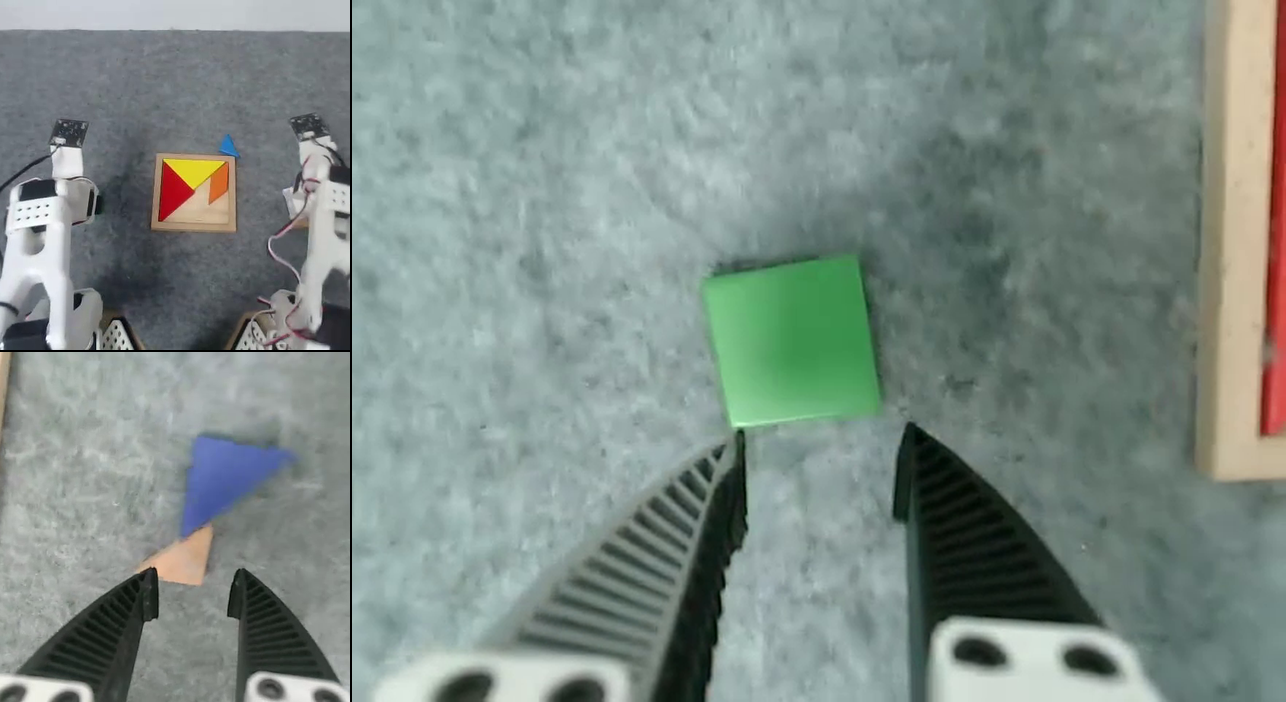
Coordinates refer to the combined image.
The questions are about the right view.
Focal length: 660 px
Q1. I'm about to grab the green square at <795, 338>. How wide is it?
A1. 3.5 cm

Q2. What's the distance to the green square at <795, 338> from the camera position?
A2. 14.4 cm

